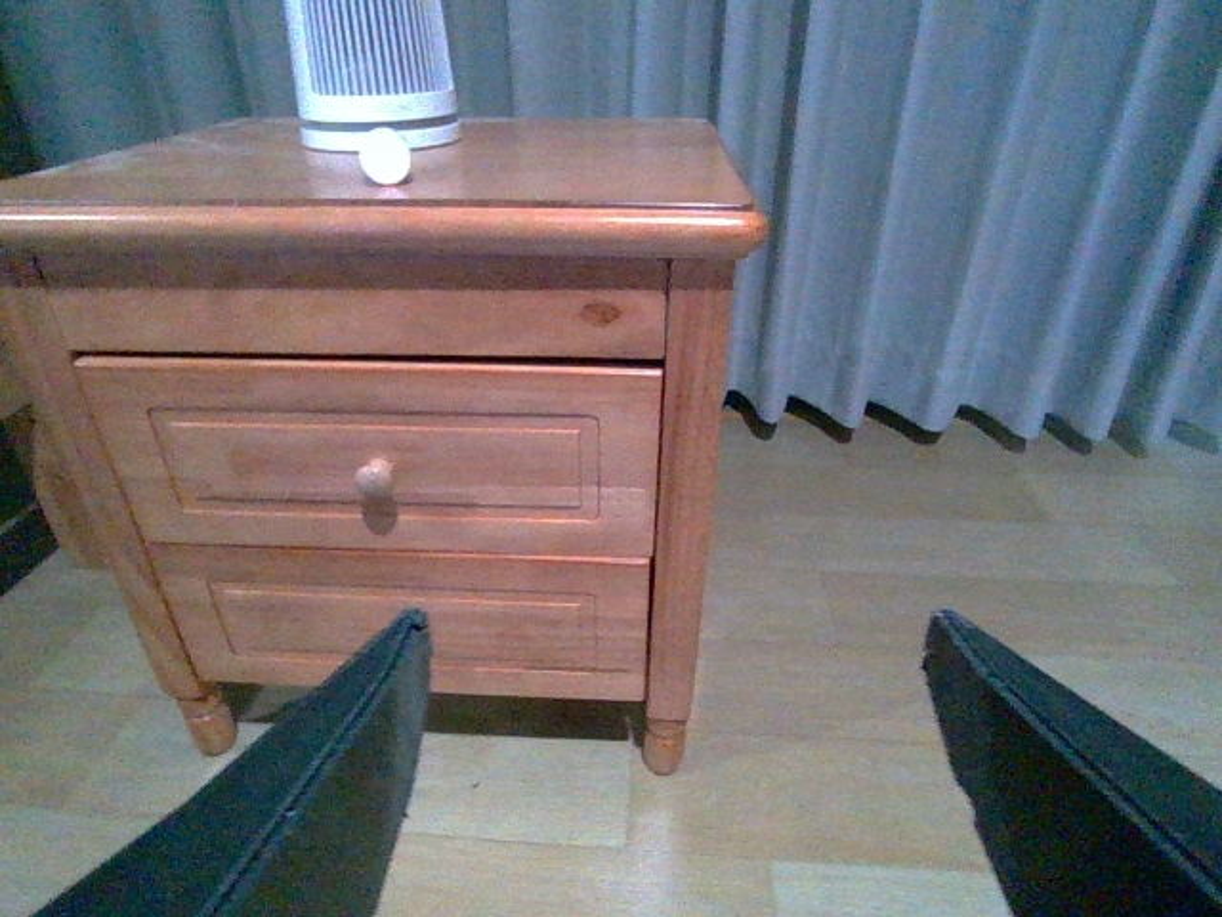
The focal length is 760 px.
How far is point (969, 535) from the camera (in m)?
1.02
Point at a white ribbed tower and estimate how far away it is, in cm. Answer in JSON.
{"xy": [371, 58], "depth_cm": 57.1}
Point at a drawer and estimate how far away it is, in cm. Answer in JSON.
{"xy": [516, 459], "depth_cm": 52.4}
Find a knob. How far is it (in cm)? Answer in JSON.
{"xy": [375, 478], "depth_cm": 52.2}
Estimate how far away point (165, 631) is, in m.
0.63
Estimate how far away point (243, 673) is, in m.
0.66
